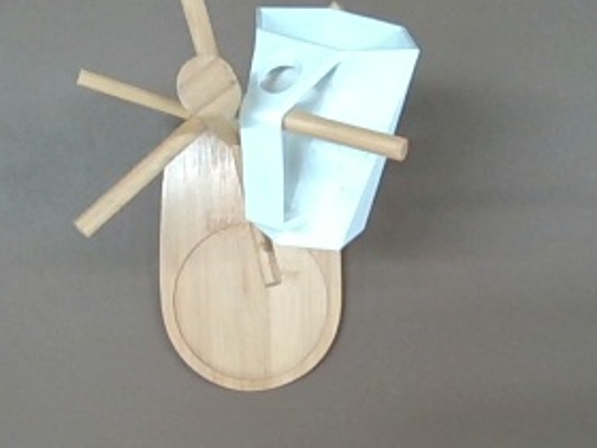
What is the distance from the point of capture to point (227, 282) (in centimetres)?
63.2

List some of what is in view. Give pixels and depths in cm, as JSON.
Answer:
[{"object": "cup", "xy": [350, 193], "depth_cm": 42.6}]

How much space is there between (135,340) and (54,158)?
151mm

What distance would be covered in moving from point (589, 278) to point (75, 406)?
1.366 ft

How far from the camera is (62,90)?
64.4 cm

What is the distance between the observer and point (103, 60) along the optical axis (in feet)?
2.110

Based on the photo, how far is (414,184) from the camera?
64.0cm

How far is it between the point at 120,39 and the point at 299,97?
306 mm

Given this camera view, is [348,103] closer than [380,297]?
Yes

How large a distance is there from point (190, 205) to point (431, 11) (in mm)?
230

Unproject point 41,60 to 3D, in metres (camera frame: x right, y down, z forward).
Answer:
(-0.192, -0.120, 0.644)

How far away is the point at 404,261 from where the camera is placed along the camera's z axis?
2.101 ft

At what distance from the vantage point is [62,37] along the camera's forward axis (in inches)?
25.33

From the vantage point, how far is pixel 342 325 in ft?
2.103

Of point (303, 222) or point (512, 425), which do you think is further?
point (512, 425)

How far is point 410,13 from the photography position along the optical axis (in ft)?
2.096

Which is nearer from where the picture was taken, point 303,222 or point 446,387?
point 303,222

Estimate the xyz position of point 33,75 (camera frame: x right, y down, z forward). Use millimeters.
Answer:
(-199, -109, 644)
